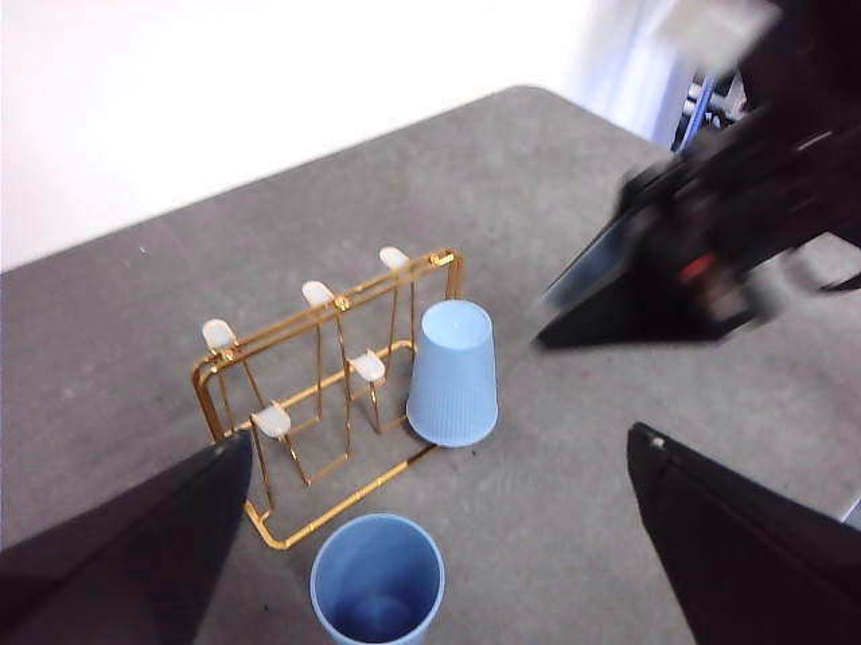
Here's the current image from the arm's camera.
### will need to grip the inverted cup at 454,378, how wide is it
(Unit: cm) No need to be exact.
7

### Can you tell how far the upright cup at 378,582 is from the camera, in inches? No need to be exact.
18

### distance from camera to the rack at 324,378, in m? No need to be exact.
0.63

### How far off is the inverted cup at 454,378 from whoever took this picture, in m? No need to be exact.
0.49

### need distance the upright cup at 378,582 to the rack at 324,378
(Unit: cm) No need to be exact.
23

